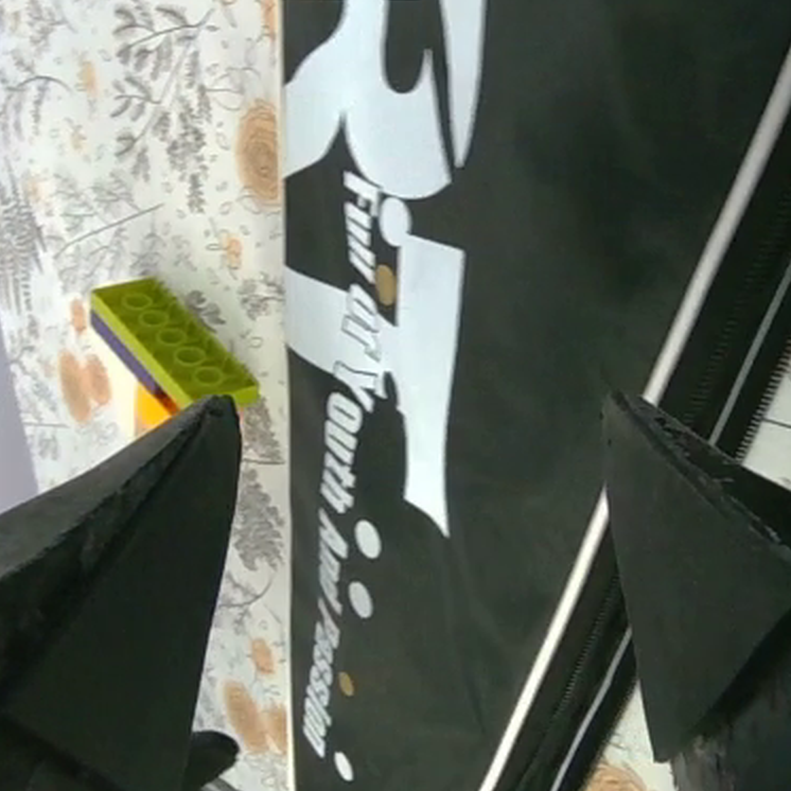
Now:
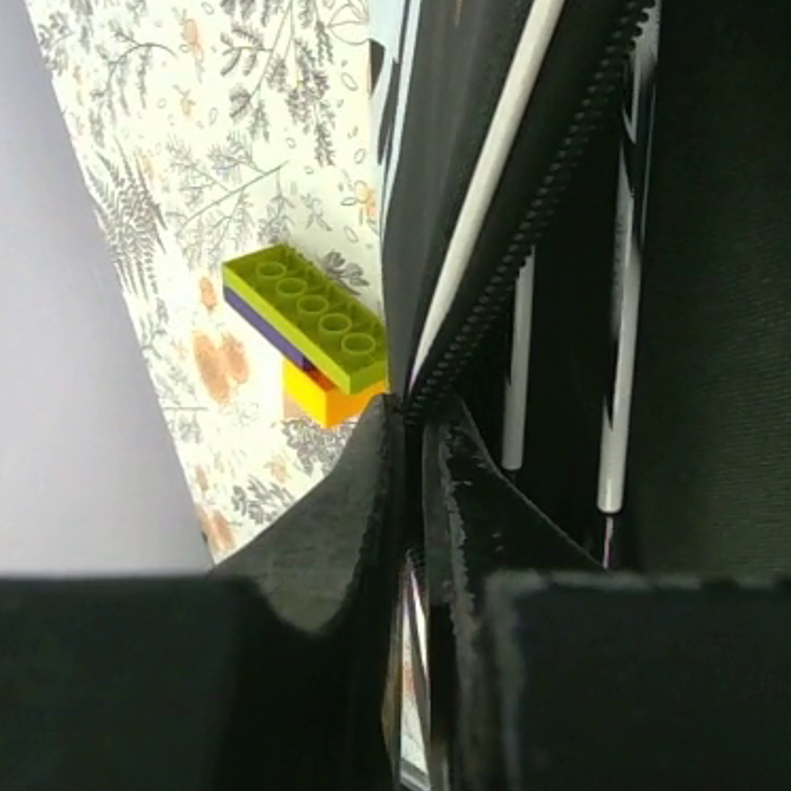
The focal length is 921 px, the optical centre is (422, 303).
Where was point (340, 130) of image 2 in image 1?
[211, 182]
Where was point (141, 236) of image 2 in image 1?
[20, 254]
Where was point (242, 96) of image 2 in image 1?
[128, 139]
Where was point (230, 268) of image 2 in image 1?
[98, 295]
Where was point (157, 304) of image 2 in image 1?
[30, 321]
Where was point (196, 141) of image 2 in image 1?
[81, 172]
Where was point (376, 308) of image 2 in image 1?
[228, 345]
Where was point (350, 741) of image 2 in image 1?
on the gripper
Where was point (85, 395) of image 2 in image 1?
out of view
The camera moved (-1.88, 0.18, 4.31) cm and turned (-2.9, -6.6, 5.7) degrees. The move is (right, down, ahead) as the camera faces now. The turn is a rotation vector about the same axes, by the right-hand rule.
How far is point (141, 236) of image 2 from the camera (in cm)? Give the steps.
In image 1: (20, 254)
Lens distortion: small
Corrected for the turn = (20, 254) rotated by (2.9, 6.6, -5.7) degrees = (135, 244)
Parallax in y = 244 - 236 = 8 px, too small to triangulate
Estimated depth ≈ 56.1 cm
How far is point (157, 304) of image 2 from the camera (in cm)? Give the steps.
In image 1: (30, 321)
Lens distortion: small
Corrected for the turn = (30, 321) rotated by (2.9, 6.6, -5.7) degrees = (151, 307)
Parallax in x = 151 - 157 = -6 px, too small to triangulate
Estimated depth ≈ 57.8 cm
